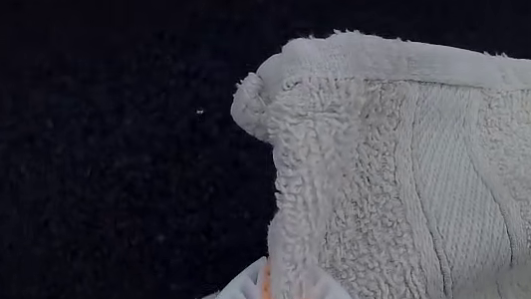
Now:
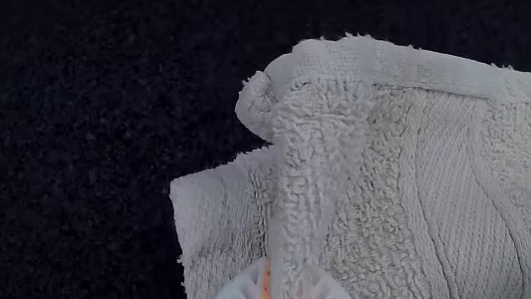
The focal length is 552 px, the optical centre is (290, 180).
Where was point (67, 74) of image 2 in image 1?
[97, 275]
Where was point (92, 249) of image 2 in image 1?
out of view
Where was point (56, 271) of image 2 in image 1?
out of view
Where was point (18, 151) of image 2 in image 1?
out of view
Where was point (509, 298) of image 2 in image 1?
out of view
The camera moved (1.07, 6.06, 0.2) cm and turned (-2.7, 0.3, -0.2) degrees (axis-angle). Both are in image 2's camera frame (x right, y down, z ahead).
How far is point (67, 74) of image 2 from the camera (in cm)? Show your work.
Match in image 1: (97, 275)
Lens distortion: too large to triangulate
Estimated depth ≈ 17.3 cm
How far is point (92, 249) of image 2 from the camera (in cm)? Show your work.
Match in image 1: out of view, so can't triangulate
Estimated depth ≈ 15.8 cm
